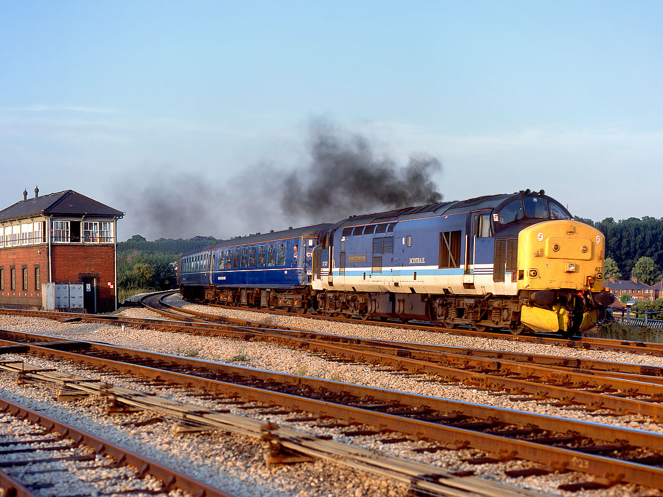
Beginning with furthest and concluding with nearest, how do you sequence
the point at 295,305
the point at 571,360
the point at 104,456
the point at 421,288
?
1. the point at 295,305
2. the point at 421,288
3. the point at 571,360
4. the point at 104,456

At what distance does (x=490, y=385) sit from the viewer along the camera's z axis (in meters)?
10.6

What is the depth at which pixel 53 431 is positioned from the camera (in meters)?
7.78

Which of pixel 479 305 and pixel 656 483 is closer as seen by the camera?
pixel 656 483

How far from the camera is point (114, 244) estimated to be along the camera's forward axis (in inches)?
1628

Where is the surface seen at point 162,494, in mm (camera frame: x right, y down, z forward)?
(-1414, 2064, 5635)

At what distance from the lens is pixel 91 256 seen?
4076 cm

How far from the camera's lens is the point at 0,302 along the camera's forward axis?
156 feet

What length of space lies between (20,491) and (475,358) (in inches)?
341

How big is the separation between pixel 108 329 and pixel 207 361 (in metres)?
11.2

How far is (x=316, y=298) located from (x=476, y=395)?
17.8 meters

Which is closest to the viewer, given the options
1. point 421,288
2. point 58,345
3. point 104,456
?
point 104,456

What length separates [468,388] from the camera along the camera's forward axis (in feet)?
34.4

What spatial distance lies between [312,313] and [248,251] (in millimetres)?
7347

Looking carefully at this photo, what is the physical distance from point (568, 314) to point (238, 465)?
39.8 ft

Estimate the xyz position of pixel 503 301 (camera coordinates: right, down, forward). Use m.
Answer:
(4.46, 1.38, 17.49)

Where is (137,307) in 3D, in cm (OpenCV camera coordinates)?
(-1124, 343, 3902)

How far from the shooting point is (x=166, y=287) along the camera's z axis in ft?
251

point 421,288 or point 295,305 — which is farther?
point 295,305

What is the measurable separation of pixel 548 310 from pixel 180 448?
461 inches

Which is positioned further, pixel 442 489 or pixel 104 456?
pixel 104 456

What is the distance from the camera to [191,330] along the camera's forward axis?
67.3 ft

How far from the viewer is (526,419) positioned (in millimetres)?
7653
